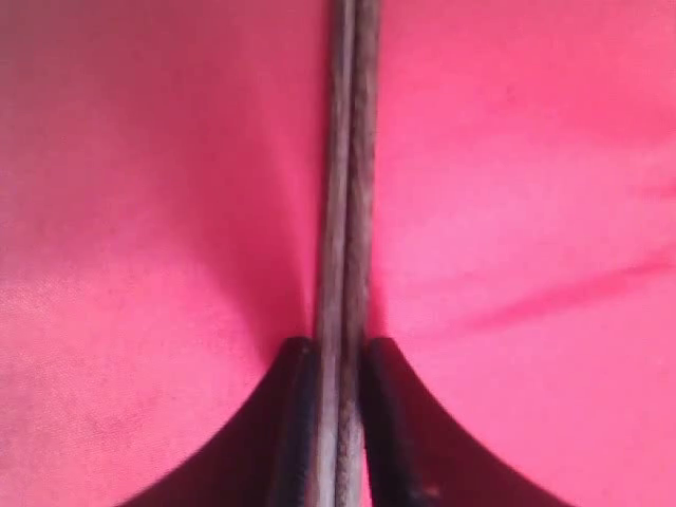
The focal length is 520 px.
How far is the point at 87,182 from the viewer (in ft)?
0.36

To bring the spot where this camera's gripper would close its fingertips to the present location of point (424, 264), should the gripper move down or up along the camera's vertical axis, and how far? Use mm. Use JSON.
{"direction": "up", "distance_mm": 24}

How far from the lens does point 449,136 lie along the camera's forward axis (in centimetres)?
11.9

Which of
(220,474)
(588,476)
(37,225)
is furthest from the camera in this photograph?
(588,476)

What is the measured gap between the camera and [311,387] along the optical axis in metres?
0.10

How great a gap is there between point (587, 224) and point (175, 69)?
0.329 ft

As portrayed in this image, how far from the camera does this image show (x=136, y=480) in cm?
11.9

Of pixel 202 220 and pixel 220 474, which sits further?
pixel 202 220

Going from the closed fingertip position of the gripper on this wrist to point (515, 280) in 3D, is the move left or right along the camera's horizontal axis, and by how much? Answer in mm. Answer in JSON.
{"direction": "right", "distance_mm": 44}

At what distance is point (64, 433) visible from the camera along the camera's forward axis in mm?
116

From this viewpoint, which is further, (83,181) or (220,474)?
(83,181)

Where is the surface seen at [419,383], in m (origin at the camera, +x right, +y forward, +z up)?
(0.015, 0.095, -0.027)

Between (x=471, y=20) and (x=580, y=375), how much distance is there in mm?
88

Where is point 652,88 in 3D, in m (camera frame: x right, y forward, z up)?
(0.074, 0.123, 0.034)

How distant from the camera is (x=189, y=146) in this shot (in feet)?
0.37

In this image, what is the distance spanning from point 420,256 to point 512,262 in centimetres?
2.2

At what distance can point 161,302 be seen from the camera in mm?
115

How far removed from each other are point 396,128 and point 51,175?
0.244 feet

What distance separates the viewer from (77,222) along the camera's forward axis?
111 mm

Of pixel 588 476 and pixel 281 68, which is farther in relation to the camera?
pixel 588 476

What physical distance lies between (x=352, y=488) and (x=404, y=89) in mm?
91

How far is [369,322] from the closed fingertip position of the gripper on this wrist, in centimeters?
1.4

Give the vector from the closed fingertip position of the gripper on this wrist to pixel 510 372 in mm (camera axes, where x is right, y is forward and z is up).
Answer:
(43, 7, -2)

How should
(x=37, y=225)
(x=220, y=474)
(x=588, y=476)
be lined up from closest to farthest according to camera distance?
(x=220, y=474) → (x=37, y=225) → (x=588, y=476)

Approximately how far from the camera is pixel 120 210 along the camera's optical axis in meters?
0.11

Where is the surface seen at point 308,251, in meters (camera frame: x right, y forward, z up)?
(-0.006, 0.117, -0.004)

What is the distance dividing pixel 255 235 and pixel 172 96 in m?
0.03
